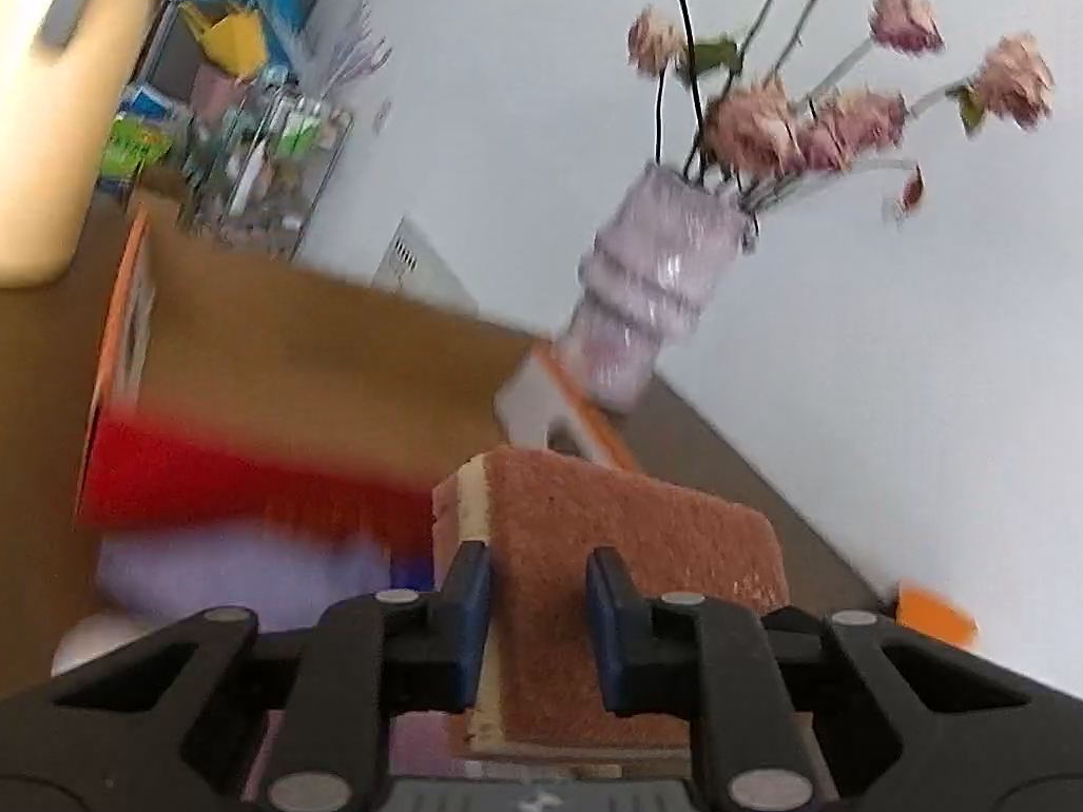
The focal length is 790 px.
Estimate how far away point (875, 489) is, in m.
0.777
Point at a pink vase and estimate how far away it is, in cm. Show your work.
Position in the image: (656, 261)
Edge pixels: (588, 254), (697, 324)
Span in the image = √((697 − 588)² + (324 − 254)²) = 130 px
Physical span ≈ 13.2 cm
Depth = focal length × physical span ÷ span in the image = 790 × 13.2 ÷ 130 = 80.2 cm
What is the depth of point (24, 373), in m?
0.373
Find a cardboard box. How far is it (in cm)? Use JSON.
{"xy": [311, 403], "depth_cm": 52.1}
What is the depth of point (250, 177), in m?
2.055
